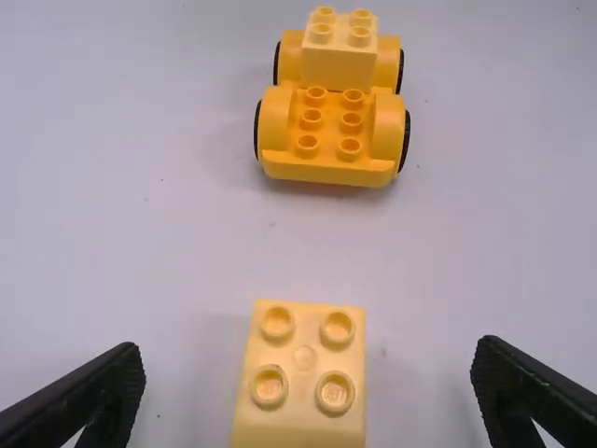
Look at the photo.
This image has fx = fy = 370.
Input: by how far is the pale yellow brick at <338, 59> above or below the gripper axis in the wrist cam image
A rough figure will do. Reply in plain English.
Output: Shift 7cm up to line up.
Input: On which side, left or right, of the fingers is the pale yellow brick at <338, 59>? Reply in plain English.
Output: Pretty sure it's right.
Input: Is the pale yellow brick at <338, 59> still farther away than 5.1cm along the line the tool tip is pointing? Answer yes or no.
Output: Yes
